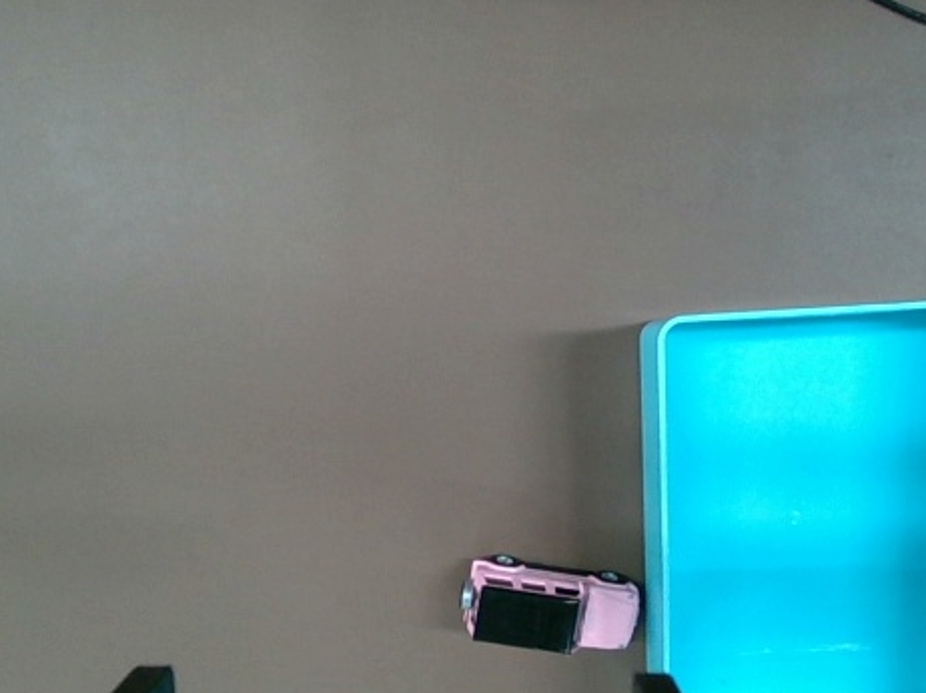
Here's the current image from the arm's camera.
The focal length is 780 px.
<question>Please tell me the depth of the jeep as seen from the camera. Measure in cm.</question>
<answer>54.4 centimetres</answer>
<question>What does the jeep measure across (cm)?</question>
<answer>6.0 centimetres</answer>
<question>What does the jeep measure lengthwise (cm)?</question>
<answer>13.1 centimetres</answer>
